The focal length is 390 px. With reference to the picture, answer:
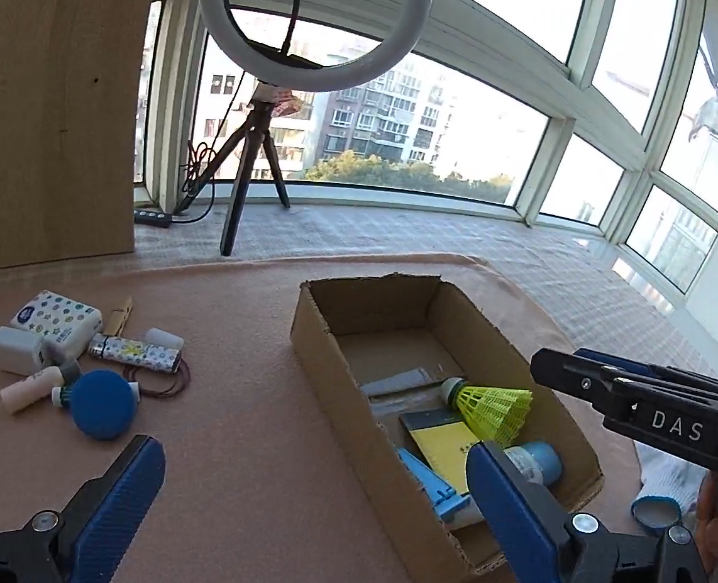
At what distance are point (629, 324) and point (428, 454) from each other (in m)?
0.69

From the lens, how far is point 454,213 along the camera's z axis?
852 mm

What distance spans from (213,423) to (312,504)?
0.305 ft

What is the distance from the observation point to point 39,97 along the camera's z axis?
0.26 meters

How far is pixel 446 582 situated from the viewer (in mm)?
169

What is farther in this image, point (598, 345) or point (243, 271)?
point (598, 345)

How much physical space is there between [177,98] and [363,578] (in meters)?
0.54

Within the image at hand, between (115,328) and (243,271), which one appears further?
(243,271)

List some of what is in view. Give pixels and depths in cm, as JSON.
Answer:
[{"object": "open cardboard box", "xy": [314, 327], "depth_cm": 29.3}, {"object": "patterned pack", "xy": [63, 321], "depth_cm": 24.8}, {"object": "white charger", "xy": [16, 349], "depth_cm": 20.6}, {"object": "lighter", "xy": [138, 355], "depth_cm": 26.9}, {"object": "small blue cap", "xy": [103, 405], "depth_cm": 21.1}, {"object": "yellow notepad", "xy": [443, 449], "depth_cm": 26.7}]

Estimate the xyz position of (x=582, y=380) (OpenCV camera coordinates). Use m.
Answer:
(0.107, 0.039, 0.158)

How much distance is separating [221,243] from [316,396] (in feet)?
0.79

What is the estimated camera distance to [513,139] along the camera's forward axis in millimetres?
863

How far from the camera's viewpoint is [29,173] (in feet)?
0.95

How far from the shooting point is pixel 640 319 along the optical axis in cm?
74.5

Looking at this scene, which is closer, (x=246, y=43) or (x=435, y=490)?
(x=435, y=490)

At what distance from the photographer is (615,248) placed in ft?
4.27

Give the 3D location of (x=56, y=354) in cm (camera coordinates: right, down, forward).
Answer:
(-23.4, 4.4, 23.2)

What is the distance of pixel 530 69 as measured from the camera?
0.66m
